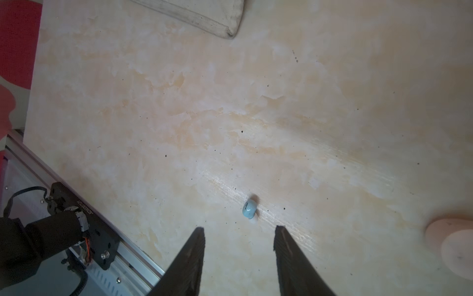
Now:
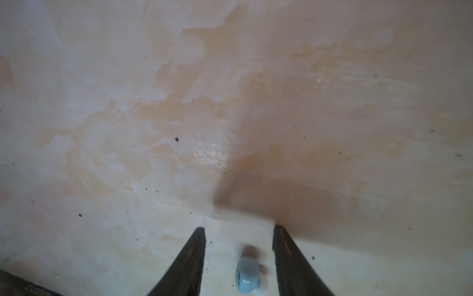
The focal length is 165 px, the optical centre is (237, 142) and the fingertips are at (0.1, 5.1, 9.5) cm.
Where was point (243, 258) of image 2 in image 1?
[250, 199]
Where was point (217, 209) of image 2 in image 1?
[246, 170]
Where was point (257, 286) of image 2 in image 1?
[253, 215]
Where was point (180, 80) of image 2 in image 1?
[254, 110]
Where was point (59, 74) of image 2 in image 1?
[204, 90]
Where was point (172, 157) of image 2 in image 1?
[236, 138]
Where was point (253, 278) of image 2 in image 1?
[253, 208]
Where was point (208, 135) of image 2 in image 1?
[256, 134]
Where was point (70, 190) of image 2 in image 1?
[170, 140]
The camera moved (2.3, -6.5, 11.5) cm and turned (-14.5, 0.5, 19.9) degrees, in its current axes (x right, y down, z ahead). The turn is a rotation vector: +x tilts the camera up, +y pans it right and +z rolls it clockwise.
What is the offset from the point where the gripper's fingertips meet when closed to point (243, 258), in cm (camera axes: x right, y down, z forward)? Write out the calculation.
Same point in image 1: (250, 199)
Lens distortion: small
Without the rotation = (250, 199) rotated by (14.5, -0.5, -19.9) degrees = (259, 149)
Parallax in y = 149 − 258 = -109 px
Pixels from centre = 149 − 142 = 7 px
Depth = (focal length × move down − pixels from centre × move ahead) / parallax = (165 × (-6.5) − 7 × 11.5) / (-109) = (-1072.5 − 80.5) / (-109) = -1153 / (-109) = 10.6 cm
Right of the camera ≈ 0.3 cm
Down from the camera ≈ 6.9 cm
Offset = (right, down, depth) − fingertips = (0.3, 6.9, 10.6) − (0.1, 5.1, 9.5) = (0.2, 1.8, 1.1) cm
Is that point where the fingertips would close? no
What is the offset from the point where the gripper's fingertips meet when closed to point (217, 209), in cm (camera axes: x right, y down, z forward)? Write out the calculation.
Same point in image 1: (246, 170)
Lens distortion: small
Without the rotation = (246, 170) rotated by (14.5, -0.5, -19.9) degrees = (246, 124)
Parallax in y = 124 − 209 = -85 px
Pixels from centre = 124 − 142 = -18 px
Depth = (focal length × move down − pixels from centre × move ahead) / parallax = (165 × (-6.5) − (-18) × 11.5) / (-85) = (-1072.5 − (-207)) / (-85) = -865.5 / (-85) = 10.2 cm
Right of the camera ≈ -1.2 cm
Down from the camera ≈ 3.8 cm
Offset = (right, down, depth) − fingertips = (-1.2, 3.8, 10.2) − (0.1, 5.1, 9.5) = (-1.3, -1.3, 0.7) cm
Is that point where the fingertips would close? maybe
